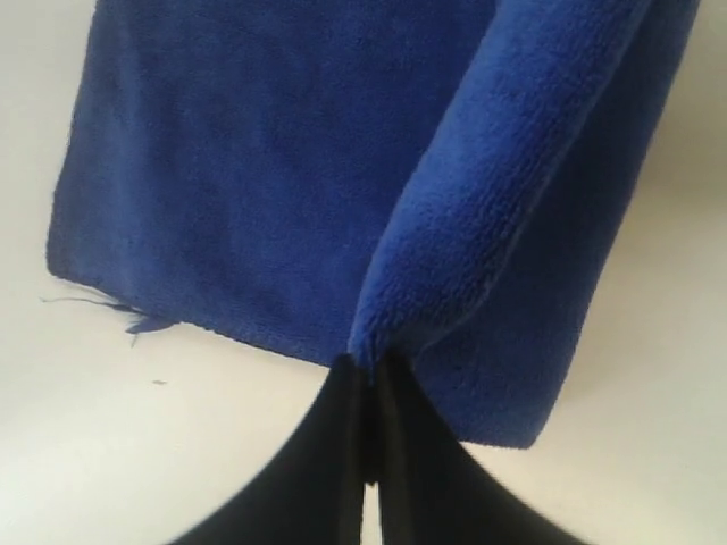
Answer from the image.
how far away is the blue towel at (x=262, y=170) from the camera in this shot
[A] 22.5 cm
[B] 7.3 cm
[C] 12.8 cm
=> [A] 22.5 cm
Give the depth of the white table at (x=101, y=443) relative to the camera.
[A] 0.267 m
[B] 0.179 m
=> [A] 0.267 m
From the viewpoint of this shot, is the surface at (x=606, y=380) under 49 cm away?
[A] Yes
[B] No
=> [A] Yes
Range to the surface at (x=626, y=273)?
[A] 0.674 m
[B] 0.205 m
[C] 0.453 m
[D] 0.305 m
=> [B] 0.205 m
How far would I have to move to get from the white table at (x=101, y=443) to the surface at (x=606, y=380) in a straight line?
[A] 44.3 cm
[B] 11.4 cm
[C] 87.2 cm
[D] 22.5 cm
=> [D] 22.5 cm
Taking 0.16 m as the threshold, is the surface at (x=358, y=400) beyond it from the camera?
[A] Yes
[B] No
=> [B] No
